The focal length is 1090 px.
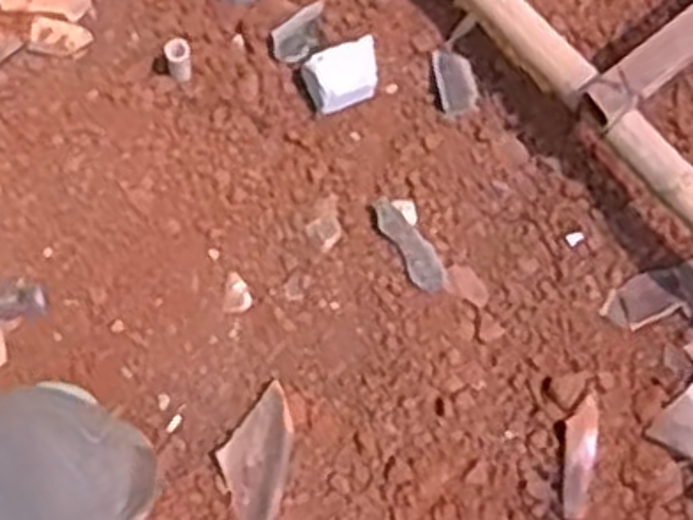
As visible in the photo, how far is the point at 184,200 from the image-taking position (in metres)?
1.524

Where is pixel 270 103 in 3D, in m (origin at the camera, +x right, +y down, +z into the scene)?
(-0.111, -0.226, 1.571)

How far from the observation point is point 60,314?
145.2cm

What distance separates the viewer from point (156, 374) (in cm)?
144.8

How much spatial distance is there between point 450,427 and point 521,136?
428mm

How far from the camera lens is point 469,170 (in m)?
1.570

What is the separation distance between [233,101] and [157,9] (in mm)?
188

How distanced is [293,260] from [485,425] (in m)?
0.342

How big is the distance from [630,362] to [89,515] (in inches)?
36.22

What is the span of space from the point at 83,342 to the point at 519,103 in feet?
2.301

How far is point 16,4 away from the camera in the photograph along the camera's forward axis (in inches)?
62.17

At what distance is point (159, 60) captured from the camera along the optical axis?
1.553m

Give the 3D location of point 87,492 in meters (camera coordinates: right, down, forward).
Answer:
(-0.188, 0.169, 0.771)

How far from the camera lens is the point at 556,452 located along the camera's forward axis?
4.803ft

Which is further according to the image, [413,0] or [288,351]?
[413,0]

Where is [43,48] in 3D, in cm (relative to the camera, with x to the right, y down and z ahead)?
(-44.4, -31.0, 156.7)

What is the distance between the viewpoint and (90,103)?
154.5cm

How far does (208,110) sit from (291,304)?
0.310m

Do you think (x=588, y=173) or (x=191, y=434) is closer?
(x=191, y=434)

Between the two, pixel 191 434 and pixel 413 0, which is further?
pixel 413 0

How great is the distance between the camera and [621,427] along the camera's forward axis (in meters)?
1.475
